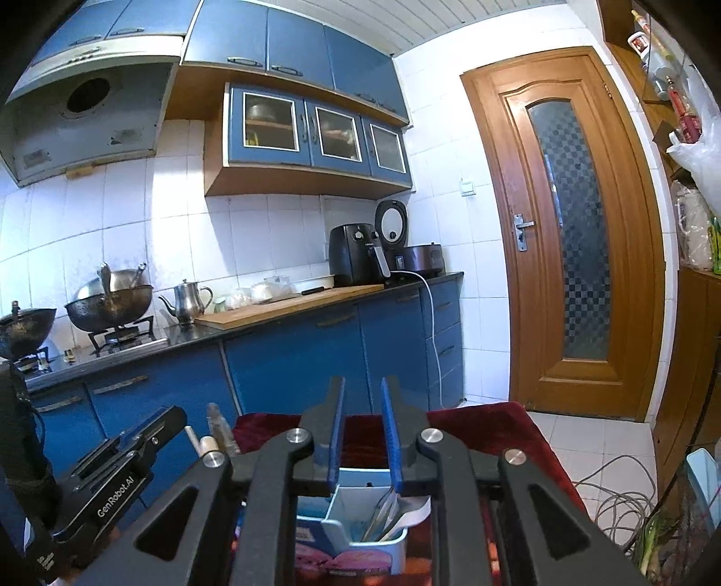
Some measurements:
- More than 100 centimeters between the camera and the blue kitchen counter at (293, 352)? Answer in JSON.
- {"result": false}
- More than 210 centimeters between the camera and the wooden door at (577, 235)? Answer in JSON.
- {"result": false}
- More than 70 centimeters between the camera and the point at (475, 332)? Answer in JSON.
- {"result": true}
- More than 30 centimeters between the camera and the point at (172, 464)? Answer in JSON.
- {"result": true}
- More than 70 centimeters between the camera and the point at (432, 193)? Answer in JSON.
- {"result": true}
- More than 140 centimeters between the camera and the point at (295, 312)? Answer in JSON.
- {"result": false}
